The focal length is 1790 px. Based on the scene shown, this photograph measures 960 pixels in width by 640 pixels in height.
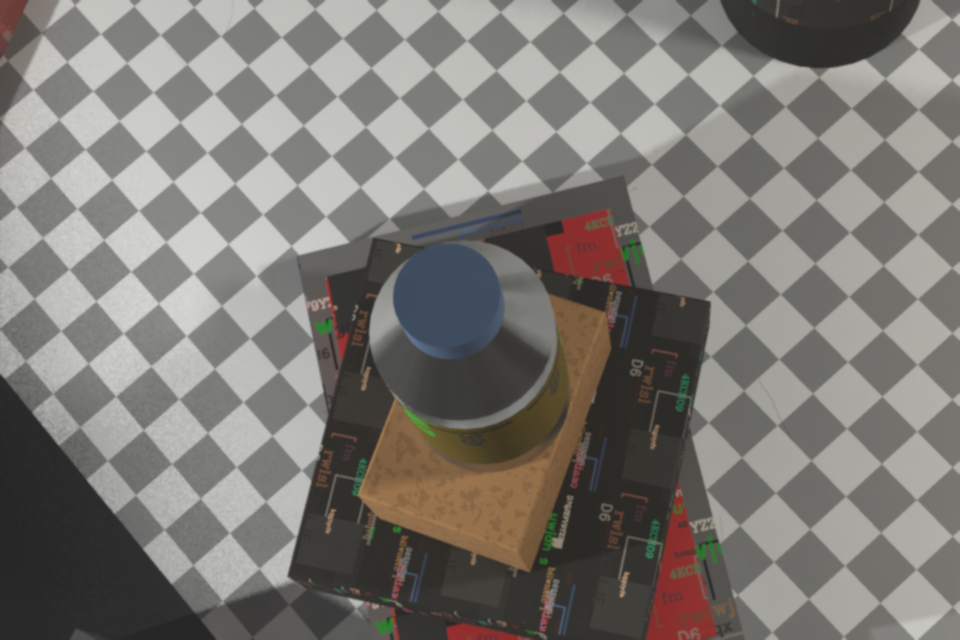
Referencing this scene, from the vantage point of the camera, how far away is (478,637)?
67.5 centimetres

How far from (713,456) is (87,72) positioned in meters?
0.321

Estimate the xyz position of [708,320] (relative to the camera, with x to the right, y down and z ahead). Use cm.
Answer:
(8.6, 0.0, 67.2)

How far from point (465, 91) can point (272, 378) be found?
14.8 cm

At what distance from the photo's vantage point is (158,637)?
721 millimetres

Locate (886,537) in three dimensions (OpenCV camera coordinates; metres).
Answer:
(0.159, 0.085, 0.700)

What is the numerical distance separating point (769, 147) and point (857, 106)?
0.041m

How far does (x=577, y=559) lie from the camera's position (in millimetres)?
641

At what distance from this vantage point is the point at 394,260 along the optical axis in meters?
0.679

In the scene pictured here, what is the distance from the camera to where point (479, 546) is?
2.031 feet

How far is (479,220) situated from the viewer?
0.733 meters

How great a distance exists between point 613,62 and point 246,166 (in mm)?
163

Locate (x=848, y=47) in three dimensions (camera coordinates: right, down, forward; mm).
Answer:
(151, -112, 737)

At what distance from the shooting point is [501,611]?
639 mm

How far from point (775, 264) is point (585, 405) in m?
0.136

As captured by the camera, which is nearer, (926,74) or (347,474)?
(347,474)

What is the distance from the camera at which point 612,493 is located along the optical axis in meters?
0.646

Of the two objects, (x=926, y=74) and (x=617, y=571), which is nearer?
(x=617, y=571)

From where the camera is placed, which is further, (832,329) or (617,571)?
(832,329)

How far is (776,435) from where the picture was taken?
716 millimetres

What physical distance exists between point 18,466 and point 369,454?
0.175m
